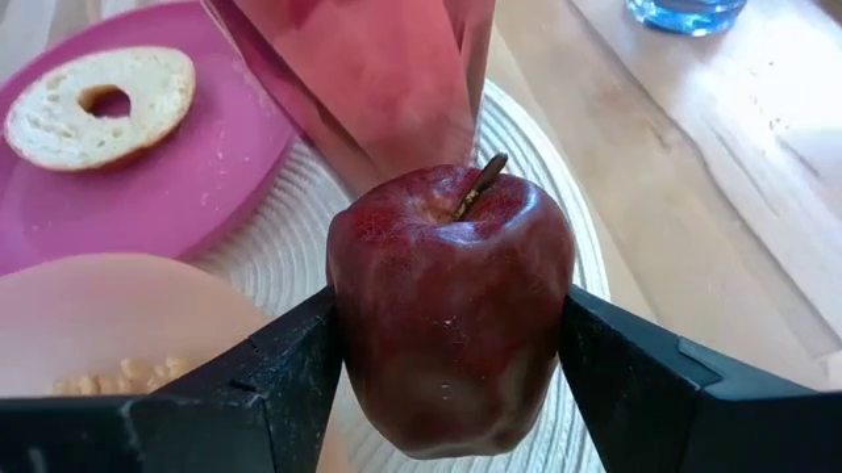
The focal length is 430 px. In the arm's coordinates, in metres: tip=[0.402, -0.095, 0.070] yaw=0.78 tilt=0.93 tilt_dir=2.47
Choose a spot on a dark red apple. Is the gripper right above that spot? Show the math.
Dark red apple: at (449, 309)
Spot straight below the gripper: (460, 308)
Gap right in the image ≈ -0.001 m
Gap up in the image ≈ -0.011 m
Image right, in the arm's axes = (cos(yaw), sin(yaw)) = (cos(0.78), sin(0.78)) = (0.711, 0.703)
Image up, in the arm's axes = (-sin(yaw), cos(yaw)) = (-0.703, 0.711)
Move = gap right · image right + gap up · image up = -0.001 · (0.711, 0.703) + (-0.011) · (-0.703, 0.711) = (0.007, -0.009) m
New position = tip + move = (0.402, -0.095) + (0.007, -0.009) = (0.409, -0.104) m
Length of the move = √(0.007² + (-0.009)²) = 0.011 m
Lined up (within 0.02 m)? 0.011 < 0.02, so yes
